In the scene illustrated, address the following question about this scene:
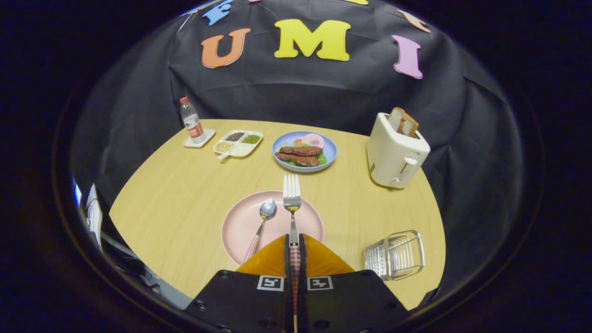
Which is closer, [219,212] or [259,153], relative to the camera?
[219,212]

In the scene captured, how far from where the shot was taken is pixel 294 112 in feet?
2.252

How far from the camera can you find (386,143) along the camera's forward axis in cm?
32.6

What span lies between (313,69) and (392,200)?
648 mm

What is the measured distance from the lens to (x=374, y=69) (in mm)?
457

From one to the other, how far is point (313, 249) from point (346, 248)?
0.197 m

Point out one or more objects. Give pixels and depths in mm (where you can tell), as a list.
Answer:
- desk (183, 196): 324 mm
- wire cutlery holder (395, 254)
- small white coaster (200, 138): 495 mm
- white toaster (394, 153): 304 mm
- water bottle (191, 119)
- spoon (262, 223): 280 mm

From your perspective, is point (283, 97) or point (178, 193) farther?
point (283, 97)

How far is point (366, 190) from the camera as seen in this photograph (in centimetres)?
37.4

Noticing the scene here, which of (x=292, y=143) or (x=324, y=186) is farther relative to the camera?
(x=292, y=143)

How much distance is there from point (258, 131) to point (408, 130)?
53.2 centimetres

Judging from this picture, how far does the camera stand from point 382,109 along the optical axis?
23.12 inches

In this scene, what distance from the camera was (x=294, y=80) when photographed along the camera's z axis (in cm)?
57.6

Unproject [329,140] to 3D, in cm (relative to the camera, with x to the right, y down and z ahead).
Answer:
(11.2, -10.3, 50.0)

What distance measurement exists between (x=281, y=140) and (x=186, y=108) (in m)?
0.383

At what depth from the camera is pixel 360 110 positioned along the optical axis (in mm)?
621

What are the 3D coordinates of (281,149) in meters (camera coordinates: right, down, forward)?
(-0.043, -0.058, 0.437)

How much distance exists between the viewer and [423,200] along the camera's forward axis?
332mm
